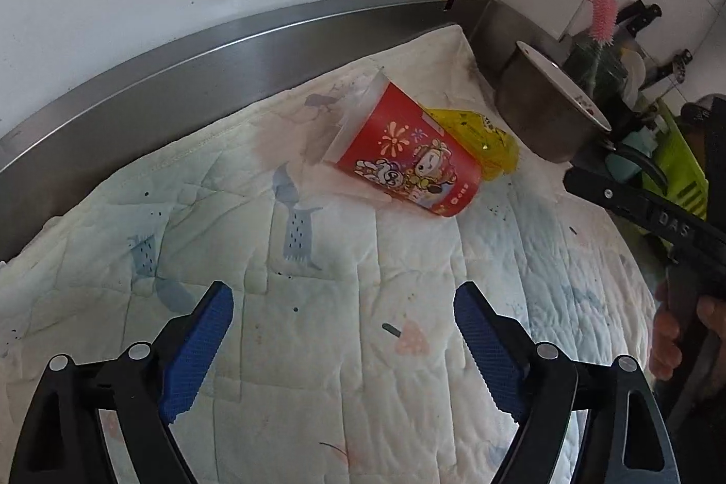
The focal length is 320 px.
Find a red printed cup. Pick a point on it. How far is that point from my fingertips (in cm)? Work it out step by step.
Where the fingertips would meet: at (343, 283), depth ≈ 13.1 cm
Red printed cup: at (388, 142), depth ≈ 21.5 cm
Forward = object depth - fingertip depth = 21.5 - 13.1 = 8.4 cm
Right of the fingertips ≈ 3.1 cm
Down from the fingertips ≈ -7.4 cm
Distance = √(forward² + right² + down²) = √(8.4² + 3.1² + (-7.4)²) = 11.6 cm
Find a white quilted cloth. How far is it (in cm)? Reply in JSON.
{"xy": [319, 424], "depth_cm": 15.9}
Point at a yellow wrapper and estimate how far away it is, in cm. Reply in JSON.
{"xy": [488, 145], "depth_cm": 27.5}
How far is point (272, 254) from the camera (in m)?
0.214
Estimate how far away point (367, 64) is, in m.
0.287
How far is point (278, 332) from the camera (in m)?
0.186
